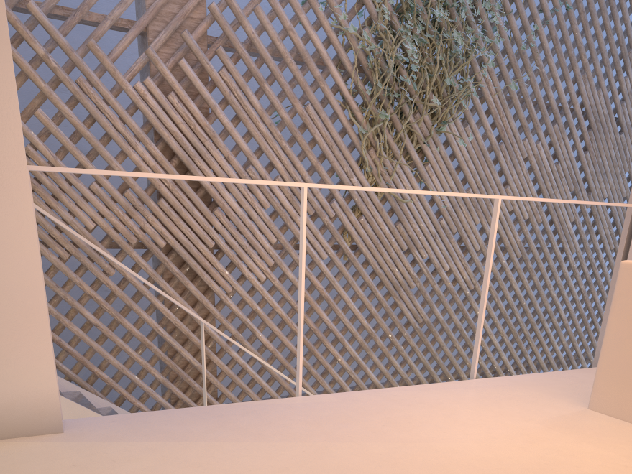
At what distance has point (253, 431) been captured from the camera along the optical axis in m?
1.17

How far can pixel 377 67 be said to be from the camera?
3.18 m

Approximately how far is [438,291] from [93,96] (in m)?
1.99

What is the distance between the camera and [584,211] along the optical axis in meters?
4.19

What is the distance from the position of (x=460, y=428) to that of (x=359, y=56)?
2.25 metres

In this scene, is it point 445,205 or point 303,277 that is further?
point 445,205

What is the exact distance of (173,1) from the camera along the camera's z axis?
2802mm

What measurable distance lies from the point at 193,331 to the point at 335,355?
0.79 meters

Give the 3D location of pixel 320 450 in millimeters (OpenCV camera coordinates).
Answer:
(10, 386, 1077)

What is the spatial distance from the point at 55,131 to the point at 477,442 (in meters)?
1.97

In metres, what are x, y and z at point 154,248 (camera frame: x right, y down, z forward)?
(-0.68, 0.05, 2.64)

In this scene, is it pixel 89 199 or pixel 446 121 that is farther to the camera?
pixel 446 121

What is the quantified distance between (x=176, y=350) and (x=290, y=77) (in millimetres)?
2425

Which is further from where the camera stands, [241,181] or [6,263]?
[241,181]

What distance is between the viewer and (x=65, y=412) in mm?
1904

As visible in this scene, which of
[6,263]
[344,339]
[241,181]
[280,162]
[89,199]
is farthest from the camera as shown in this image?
[344,339]

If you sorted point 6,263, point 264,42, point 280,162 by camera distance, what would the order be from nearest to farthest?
point 6,263, point 280,162, point 264,42

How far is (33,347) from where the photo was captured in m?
1.11

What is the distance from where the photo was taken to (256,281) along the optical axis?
291cm

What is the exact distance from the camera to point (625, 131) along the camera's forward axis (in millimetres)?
4324

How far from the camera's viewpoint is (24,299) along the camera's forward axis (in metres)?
1.11

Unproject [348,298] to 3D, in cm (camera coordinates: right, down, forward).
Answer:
(17, 30, 320)

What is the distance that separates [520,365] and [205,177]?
128 inches
